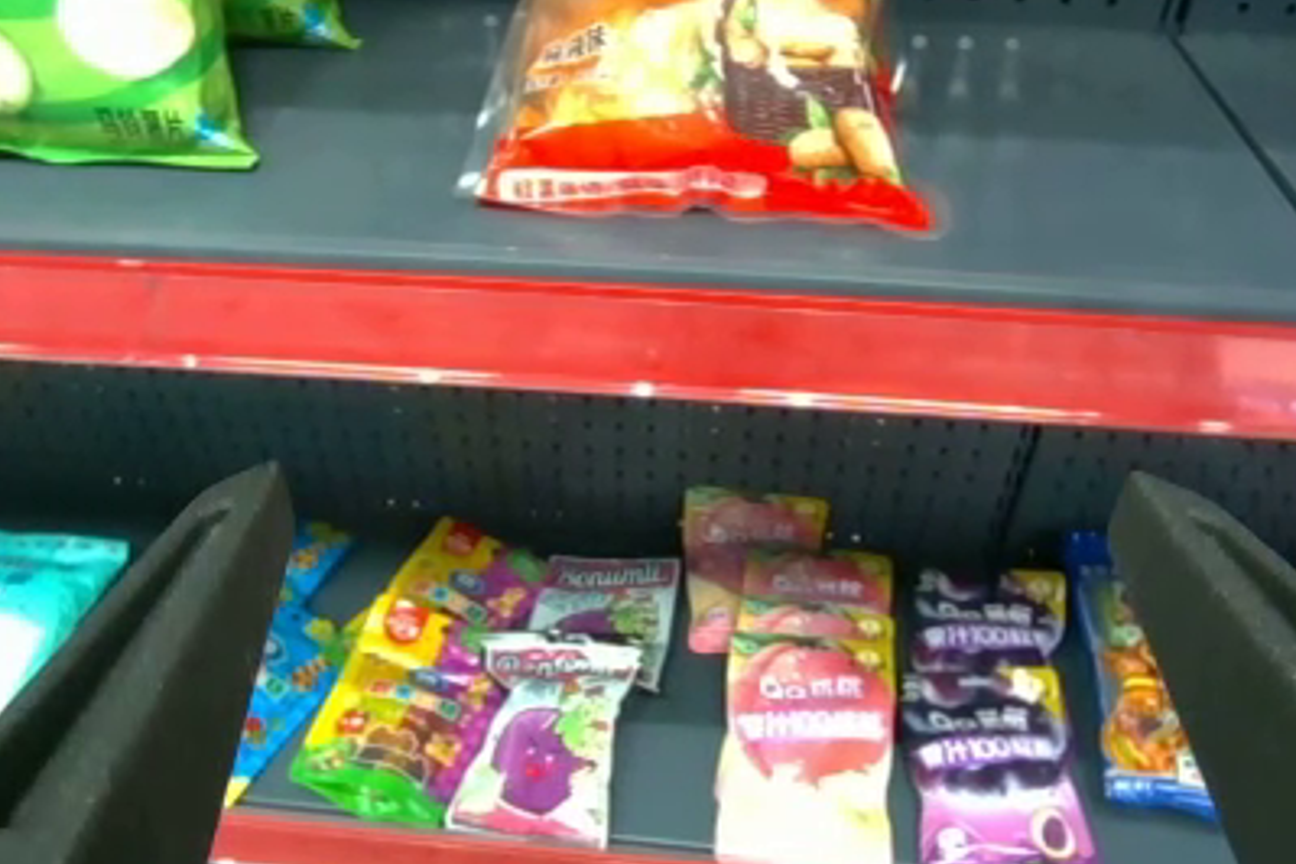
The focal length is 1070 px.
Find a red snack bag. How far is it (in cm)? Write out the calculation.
Location: (690, 86)
Edge pixels: (495, 90), (888, 90)
Span in the image = 888 - 495 = 393 px
Real span ~ 15.7 cm
Distance from the camera = focal length * real span / span in the image = 1070 * 15.7 / 393 = 42.7 cm
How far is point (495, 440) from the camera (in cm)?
83.9
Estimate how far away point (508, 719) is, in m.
0.72
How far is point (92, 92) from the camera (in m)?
0.43
